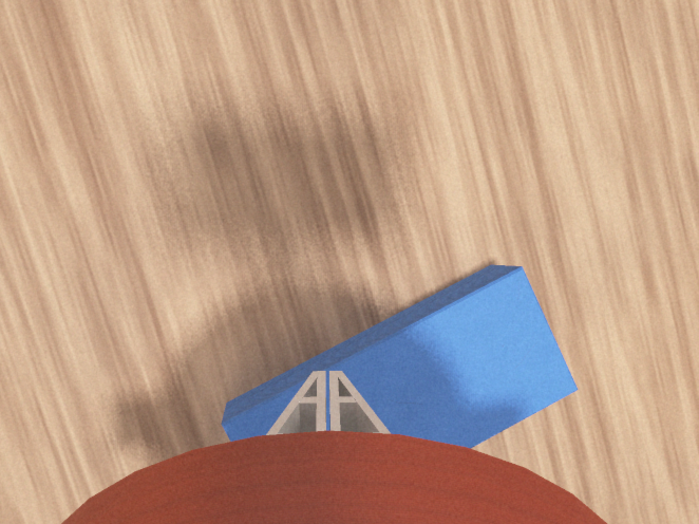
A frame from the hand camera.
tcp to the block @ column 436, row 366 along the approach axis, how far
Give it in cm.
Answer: 1.6
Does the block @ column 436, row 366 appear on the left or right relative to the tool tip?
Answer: right
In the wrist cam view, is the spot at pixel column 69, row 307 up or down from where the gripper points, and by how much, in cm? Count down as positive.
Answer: -0.5
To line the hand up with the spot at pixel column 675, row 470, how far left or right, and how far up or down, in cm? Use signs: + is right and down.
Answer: +11.1, +5.2
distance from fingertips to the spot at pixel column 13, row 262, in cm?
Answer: 9.2
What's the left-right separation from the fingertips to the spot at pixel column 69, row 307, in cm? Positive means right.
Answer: -7.0
